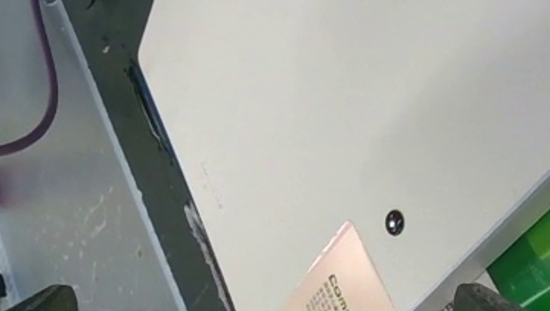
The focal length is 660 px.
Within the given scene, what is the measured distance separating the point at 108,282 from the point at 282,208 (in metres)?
0.262

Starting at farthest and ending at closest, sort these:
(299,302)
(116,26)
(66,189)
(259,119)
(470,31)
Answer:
(66,189), (116,26), (259,119), (299,302), (470,31)

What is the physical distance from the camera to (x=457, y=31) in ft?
0.604

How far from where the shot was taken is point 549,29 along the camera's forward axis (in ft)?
0.526

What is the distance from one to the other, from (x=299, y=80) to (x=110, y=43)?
0.685 ft

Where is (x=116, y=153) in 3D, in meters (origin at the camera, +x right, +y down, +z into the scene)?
(-0.105, -0.001, 0.437)

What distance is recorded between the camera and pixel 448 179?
18.5cm

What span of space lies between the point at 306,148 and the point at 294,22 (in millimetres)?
48

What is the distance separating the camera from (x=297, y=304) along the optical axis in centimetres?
24.7

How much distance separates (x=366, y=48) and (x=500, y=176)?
0.068 metres

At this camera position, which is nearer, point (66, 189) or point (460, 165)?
point (460, 165)

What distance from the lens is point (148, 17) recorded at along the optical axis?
1.236ft

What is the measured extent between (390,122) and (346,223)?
1.53 inches

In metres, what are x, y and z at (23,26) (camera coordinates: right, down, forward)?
(-0.212, -0.108, 0.567)

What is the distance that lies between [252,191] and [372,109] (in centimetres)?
8.3

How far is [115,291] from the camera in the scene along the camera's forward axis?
468 mm

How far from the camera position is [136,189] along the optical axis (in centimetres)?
41.7

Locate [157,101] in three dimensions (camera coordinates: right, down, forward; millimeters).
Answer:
(-64, -29, 366)

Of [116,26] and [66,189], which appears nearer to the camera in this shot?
[116,26]

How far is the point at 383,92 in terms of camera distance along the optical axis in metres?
0.209

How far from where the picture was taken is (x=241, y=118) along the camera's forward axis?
0.940ft

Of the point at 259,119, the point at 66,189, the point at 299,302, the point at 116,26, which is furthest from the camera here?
the point at 66,189

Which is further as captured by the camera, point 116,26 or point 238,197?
point 116,26
